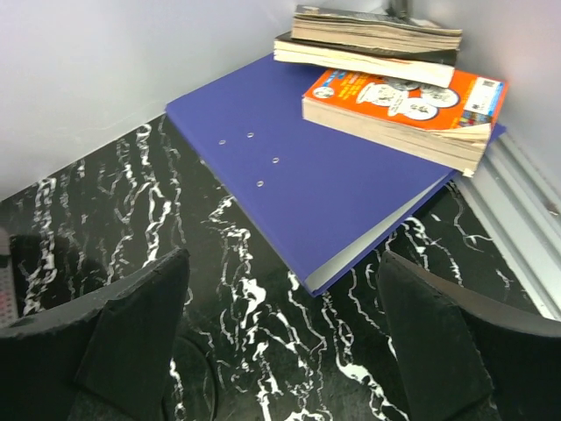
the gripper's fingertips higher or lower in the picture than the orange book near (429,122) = Lower
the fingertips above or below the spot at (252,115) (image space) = Below
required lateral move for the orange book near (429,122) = Right
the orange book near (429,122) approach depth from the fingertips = 0.217 metres
